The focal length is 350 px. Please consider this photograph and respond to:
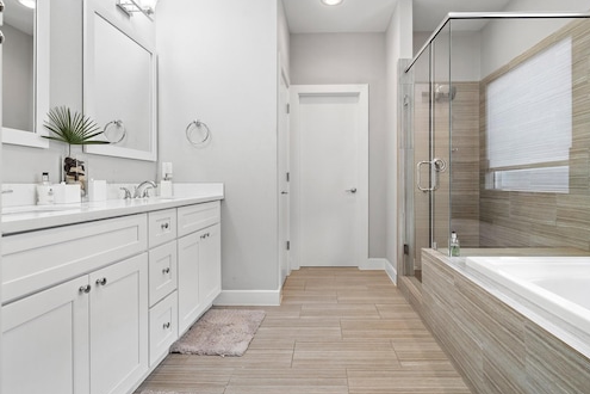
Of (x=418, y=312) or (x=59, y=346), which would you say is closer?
(x=59, y=346)

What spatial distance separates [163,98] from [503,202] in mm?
2530

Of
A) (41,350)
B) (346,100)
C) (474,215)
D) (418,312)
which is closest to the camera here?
(41,350)

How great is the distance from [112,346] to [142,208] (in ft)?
1.76

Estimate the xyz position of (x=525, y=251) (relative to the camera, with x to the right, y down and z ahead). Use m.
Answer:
(1.33, 0.31, 1.95)

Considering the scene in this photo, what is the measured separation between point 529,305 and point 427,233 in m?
1.29

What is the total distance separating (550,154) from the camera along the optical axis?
76.5 inches

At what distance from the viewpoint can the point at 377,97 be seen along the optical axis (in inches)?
147

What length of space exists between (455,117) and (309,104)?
6.63ft

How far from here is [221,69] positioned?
272 cm

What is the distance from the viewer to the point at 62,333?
112 cm

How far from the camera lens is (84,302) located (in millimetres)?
1210

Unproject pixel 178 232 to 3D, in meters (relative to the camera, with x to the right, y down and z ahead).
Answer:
(-0.63, 0.18, 1.96)

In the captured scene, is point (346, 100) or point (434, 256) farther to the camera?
point (346, 100)

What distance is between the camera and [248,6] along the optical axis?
269 cm

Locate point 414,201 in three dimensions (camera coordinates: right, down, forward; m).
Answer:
(0.99, 0.03, 2.83)

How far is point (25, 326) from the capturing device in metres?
1.00

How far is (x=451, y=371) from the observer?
1760 millimetres

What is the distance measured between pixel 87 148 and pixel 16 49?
0.58m

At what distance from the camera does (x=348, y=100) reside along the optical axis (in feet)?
12.5

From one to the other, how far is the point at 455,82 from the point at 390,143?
1.41 m

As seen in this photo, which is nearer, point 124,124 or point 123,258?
point 123,258

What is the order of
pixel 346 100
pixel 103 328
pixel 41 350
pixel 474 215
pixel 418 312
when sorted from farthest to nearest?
pixel 346 100
pixel 418 312
pixel 474 215
pixel 103 328
pixel 41 350
